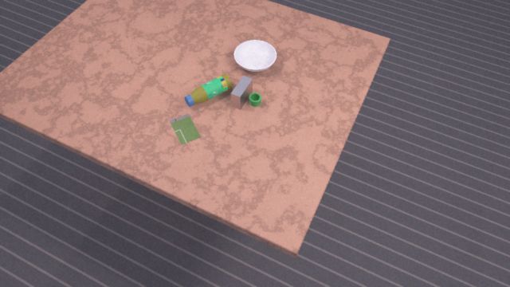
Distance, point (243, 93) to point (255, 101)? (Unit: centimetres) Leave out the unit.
4.1
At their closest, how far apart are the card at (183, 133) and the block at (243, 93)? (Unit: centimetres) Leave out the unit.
11.3
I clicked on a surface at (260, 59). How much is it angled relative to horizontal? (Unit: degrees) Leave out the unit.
1
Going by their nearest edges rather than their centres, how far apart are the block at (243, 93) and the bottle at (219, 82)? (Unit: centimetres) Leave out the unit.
2.3
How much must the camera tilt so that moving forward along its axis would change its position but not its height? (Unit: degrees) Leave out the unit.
56
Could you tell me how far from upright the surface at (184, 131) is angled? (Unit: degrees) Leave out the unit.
90
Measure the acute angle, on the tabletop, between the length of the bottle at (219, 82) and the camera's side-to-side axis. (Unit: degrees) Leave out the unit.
36
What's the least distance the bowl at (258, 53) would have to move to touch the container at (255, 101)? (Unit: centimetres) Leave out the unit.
7.6
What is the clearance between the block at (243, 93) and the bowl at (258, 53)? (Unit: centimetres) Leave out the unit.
4.7
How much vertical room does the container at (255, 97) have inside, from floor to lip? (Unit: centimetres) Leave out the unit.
1.9
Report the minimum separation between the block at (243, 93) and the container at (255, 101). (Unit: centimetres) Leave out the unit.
0.7
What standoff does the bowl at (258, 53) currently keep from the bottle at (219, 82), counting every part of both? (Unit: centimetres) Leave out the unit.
5.6
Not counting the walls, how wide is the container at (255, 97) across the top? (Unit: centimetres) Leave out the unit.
2.5
